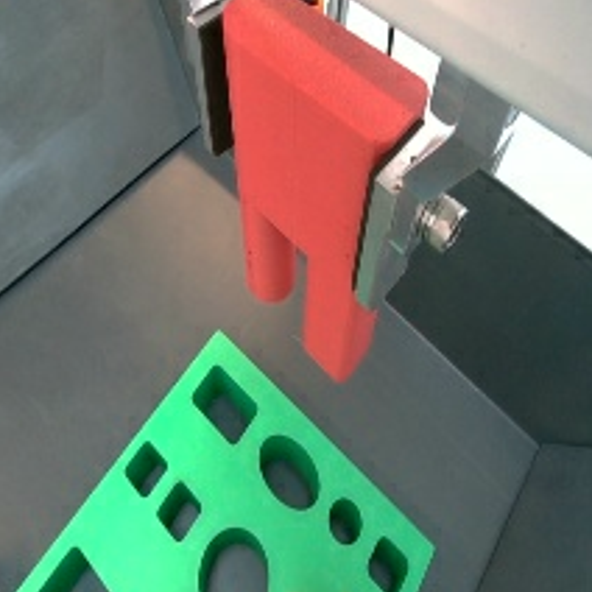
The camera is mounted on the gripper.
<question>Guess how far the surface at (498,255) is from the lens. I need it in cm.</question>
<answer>approximately 38.2 cm</answer>
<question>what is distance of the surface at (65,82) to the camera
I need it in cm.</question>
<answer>approximately 49.2 cm</answer>
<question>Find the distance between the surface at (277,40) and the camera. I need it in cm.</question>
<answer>approximately 11.7 cm</answer>
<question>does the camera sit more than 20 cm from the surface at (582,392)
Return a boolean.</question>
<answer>true</answer>
